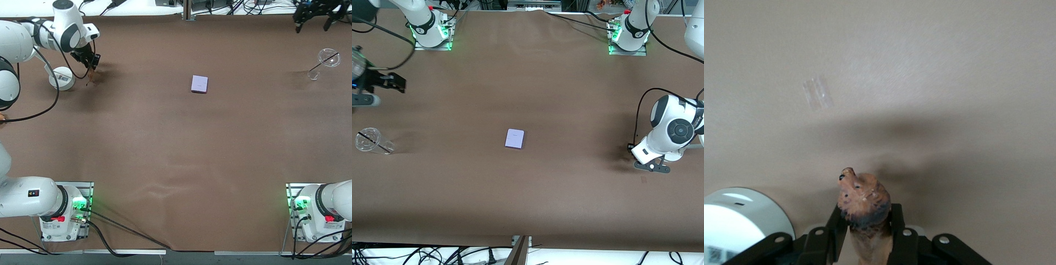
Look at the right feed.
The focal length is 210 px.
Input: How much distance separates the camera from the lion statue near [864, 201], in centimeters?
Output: Around 13.5 cm
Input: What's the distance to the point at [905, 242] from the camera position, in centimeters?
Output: Around 10.8 cm
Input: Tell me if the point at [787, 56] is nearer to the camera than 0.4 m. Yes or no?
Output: Yes
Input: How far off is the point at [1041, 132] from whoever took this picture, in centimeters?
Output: Around 18.8 cm
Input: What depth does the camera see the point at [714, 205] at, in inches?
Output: Around 7.4 in
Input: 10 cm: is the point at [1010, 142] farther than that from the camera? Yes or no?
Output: Yes
